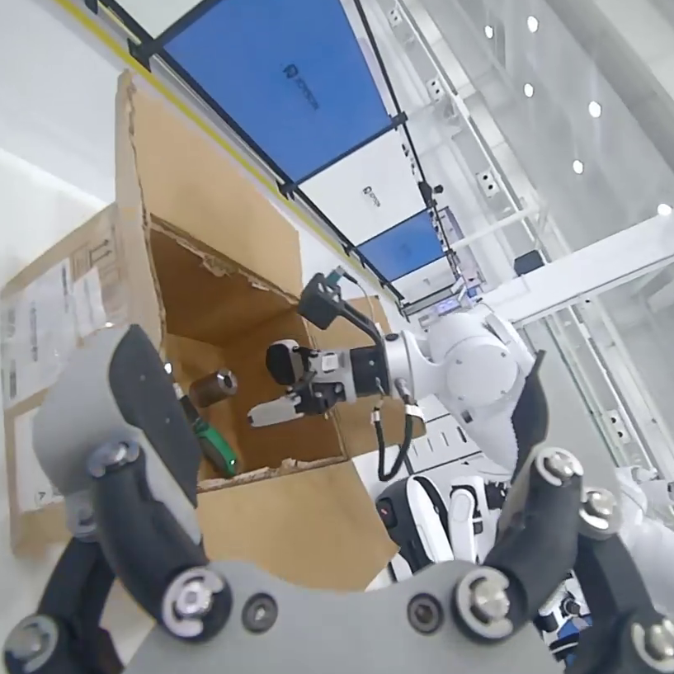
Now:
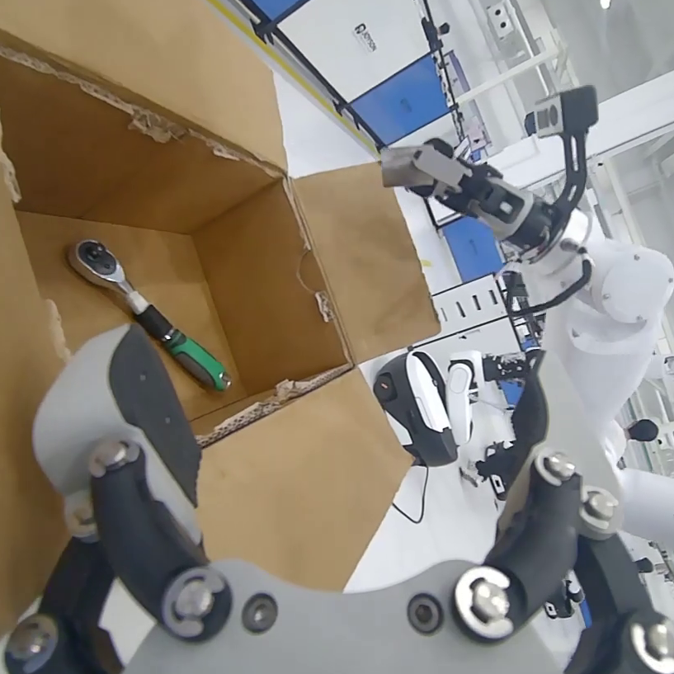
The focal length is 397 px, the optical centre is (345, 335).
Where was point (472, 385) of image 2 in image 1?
[475, 514]
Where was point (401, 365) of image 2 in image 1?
[401, 490]
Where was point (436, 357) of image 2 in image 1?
[438, 483]
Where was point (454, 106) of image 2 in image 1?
[449, 251]
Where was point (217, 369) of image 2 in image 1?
[230, 456]
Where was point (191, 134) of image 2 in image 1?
[239, 271]
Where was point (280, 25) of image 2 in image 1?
[301, 186]
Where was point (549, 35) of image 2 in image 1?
[530, 195]
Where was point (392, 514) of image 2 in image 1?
hidden
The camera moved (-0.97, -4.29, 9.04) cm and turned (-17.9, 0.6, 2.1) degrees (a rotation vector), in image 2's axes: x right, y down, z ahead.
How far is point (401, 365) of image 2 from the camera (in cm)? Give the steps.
Match in image 1: (401, 490)
Lens distortion: small
Corrected for the turn = (401, 490) rotated by (17.9, -0.6, -2.1) degrees = (396, 357)
Parallax in y = 357 - 365 = -8 px, too small to triangulate
Estimated depth ≈ 244.3 cm
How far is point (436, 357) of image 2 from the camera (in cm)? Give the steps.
Match in image 1: (438, 483)
Lens distortion: small
Corrected for the turn = (438, 483) rotated by (17.9, -0.6, -2.1) degrees = (431, 349)
Parallax in y = 349 - 357 = -8 px, too small to triangulate
Estimated depth ≈ 331.4 cm
